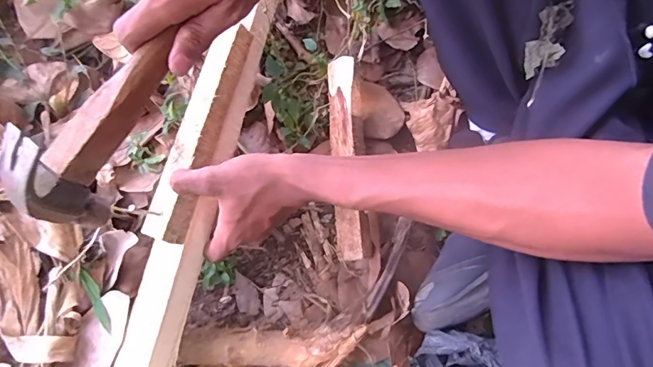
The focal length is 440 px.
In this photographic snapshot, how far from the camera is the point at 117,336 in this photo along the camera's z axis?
390mm

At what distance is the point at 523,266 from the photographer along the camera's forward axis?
1.002 ft

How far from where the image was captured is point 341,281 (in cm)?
44.7

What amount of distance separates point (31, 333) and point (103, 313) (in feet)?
0.204

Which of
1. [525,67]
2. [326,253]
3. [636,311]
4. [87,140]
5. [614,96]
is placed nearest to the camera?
[636,311]

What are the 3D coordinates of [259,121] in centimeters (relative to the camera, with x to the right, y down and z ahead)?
(-7.6, -6.9, 49.0)

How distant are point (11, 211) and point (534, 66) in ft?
1.633

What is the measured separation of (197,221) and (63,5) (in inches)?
11.09

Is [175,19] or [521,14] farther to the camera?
[521,14]

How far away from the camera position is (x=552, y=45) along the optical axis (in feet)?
1.198

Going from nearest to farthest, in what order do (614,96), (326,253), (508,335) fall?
(508,335)
(614,96)
(326,253)

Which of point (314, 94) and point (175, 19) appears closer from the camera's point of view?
point (175, 19)

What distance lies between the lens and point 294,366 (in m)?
0.399

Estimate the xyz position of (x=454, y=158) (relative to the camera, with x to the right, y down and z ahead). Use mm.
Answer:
(89, -17, 304)

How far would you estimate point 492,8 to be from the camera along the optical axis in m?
0.395

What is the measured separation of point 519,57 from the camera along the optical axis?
38.9 centimetres

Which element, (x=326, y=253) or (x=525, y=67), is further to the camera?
(x=326, y=253)

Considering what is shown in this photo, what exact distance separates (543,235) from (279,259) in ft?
0.901

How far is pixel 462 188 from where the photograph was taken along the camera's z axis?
0.284m

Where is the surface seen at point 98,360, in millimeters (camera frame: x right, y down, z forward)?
(-203, 157, 388)

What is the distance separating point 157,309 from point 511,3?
0.412 metres

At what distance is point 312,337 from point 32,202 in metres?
0.251

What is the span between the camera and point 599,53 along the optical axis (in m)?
0.351
